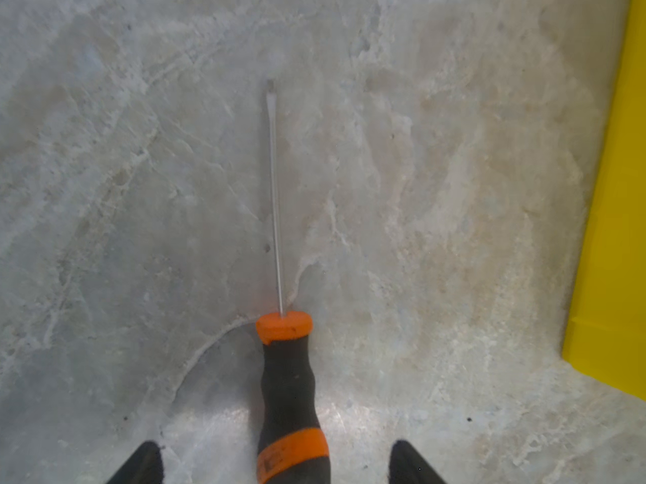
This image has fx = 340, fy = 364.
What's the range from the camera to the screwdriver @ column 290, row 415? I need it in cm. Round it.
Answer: Roughly 11 centimetres.
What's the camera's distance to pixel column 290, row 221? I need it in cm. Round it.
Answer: Roughly 12 centimetres.
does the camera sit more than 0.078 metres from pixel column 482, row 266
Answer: Yep.
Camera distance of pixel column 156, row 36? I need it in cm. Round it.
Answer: Roughly 10 centimetres.
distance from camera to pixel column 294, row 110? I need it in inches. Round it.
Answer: Roughly 5 inches.
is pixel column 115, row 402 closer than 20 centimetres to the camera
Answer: Yep.
